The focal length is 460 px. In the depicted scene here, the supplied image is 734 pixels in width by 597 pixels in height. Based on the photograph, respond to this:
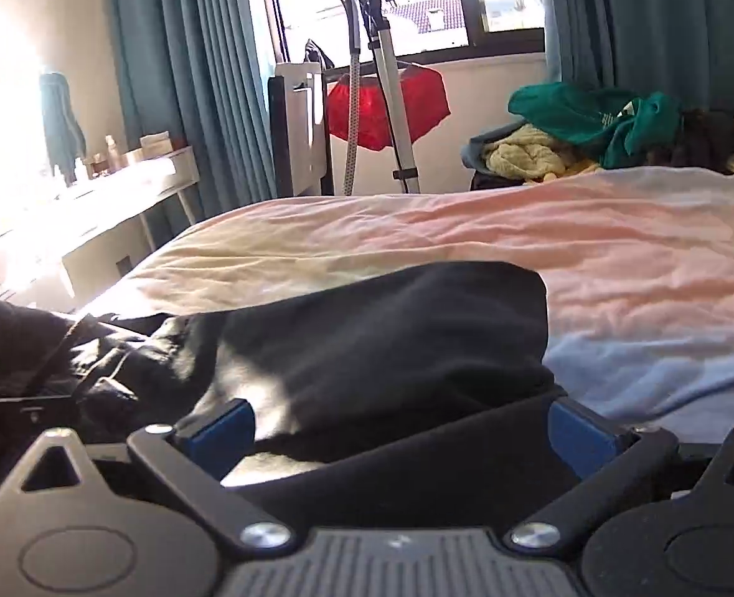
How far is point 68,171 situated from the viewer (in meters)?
1.51

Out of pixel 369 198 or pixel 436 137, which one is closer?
pixel 369 198

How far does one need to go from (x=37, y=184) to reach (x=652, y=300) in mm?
1673

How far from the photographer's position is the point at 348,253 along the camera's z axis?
519mm

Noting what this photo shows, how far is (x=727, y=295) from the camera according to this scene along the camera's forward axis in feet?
1.05

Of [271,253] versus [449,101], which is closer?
[271,253]

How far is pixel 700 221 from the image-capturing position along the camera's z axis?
42.5 cm

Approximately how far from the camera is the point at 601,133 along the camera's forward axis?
1.17m

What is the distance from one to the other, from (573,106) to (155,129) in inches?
69.63

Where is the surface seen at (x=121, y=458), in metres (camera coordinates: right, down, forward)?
(-0.049, 0.031, 0.078)

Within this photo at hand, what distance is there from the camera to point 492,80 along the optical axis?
61.85 inches

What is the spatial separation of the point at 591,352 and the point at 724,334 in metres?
0.12

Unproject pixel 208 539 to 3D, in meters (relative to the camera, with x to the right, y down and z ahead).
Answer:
(-0.022, 0.032, 0.053)

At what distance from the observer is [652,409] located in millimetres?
237

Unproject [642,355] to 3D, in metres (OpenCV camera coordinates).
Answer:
(0.192, 0.041, 0.283)

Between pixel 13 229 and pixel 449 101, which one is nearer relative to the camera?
pixel 13 229

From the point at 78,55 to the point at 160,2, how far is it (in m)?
0.45

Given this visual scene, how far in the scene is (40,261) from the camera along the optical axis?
1096 millimetres

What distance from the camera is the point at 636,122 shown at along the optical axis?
3.524 feet

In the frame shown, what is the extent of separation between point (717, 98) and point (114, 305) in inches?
72.76

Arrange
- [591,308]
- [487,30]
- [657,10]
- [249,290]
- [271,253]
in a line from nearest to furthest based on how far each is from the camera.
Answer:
1. [591,308]
2. [249,290]
3. [271,253]
4. [657,10]
5. [487,30]

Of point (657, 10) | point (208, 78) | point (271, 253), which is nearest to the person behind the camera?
point (271, 253)

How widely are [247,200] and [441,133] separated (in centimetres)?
88.0
